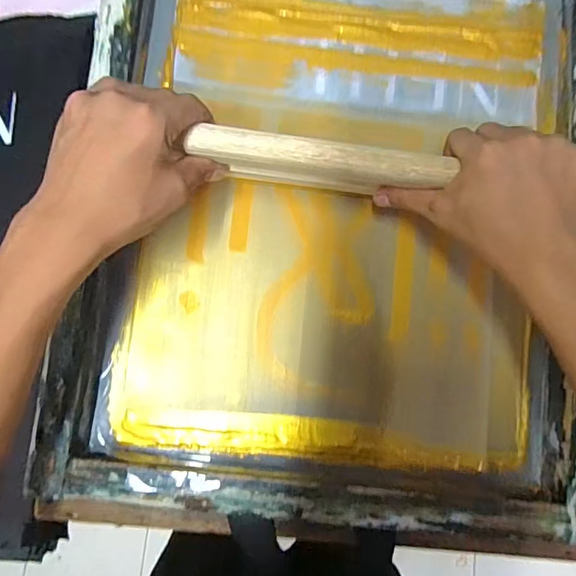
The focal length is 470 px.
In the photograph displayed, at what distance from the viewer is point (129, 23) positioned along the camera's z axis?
41.0 cm

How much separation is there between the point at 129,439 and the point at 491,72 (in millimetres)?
483

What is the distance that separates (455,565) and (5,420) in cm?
139.1

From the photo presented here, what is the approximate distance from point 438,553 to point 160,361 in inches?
49.08

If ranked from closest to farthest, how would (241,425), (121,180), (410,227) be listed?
(121,180)
(241,425)
(410,227)

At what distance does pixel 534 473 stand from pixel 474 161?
0.280 metres

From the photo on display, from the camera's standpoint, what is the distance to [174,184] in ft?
1.007

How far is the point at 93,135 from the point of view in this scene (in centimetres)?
27.5

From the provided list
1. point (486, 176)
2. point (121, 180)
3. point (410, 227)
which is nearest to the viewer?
point (121, 180)

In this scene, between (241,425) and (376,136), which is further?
(376,136)

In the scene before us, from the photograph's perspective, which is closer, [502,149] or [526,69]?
[502,149]

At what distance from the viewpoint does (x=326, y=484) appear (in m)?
0.367

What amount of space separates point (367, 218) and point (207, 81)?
197 millimetres

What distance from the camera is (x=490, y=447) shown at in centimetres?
41.1

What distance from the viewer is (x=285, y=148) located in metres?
0.324

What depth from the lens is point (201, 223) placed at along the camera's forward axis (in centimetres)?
43.2

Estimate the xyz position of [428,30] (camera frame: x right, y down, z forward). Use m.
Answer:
(0.138, -0.251, 0.471)

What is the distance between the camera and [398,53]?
46.5 cm

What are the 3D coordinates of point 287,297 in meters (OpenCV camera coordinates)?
(-0.001, 0.010, 0.424)

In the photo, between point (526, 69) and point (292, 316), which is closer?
point (292, 316)

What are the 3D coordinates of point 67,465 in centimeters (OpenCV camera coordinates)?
(-16.9, 13.7, 35.4)

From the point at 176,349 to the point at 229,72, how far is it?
10.35 inches

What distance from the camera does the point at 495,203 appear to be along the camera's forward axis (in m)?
0.311
